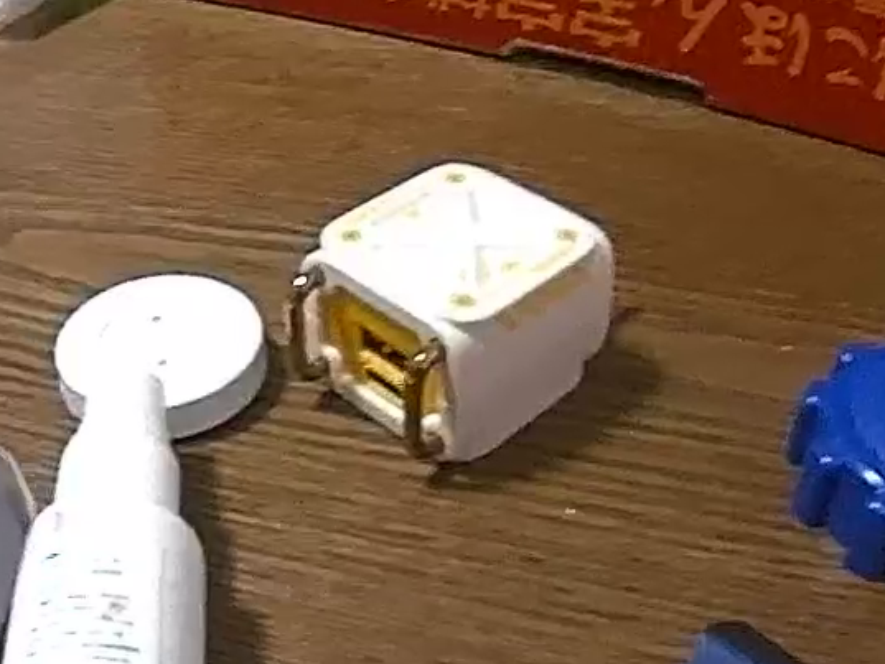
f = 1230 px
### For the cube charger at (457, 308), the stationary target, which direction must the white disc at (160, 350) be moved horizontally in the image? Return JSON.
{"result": "right"}

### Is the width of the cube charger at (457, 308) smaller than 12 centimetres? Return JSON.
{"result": true}

